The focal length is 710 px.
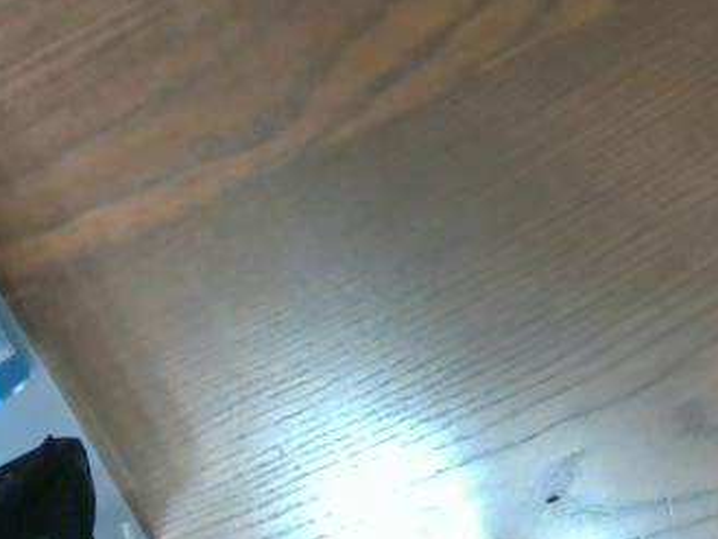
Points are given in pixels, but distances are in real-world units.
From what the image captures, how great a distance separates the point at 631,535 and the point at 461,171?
7.91 inches

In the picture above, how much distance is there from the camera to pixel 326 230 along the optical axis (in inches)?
12.53

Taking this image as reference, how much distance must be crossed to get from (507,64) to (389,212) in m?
0.082

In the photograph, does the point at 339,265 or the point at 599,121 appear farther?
the point at 339,265

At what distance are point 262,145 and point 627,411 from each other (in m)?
0.209

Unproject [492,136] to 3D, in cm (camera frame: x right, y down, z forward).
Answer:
(5.8, -5.8, 30.2)

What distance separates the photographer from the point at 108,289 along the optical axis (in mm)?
333

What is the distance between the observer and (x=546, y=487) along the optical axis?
34.0cm

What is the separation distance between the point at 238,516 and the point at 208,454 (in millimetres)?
35

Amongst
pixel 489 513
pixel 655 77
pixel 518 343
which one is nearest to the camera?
pixel 655 77

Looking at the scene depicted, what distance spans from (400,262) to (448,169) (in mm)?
47

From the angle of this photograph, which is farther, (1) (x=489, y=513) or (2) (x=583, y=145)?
(1) (x=489, y=513)

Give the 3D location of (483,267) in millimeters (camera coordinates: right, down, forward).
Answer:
(57, -1, 317)

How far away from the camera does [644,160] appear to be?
0.982 feet

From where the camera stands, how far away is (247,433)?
0.344 m

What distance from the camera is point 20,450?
35.3 cm

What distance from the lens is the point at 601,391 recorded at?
327 millimetres

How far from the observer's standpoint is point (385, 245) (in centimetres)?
31.8

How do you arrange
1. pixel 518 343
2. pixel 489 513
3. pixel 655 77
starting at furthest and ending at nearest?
pixel 489 513
pixel 518 343
pixel 655 77

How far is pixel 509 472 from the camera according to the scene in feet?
1.115

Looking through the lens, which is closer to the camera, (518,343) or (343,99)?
(343,99)

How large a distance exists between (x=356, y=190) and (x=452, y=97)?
0.058 m

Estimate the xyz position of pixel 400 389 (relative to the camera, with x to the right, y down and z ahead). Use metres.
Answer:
(0.020, 0.056, 0.334)
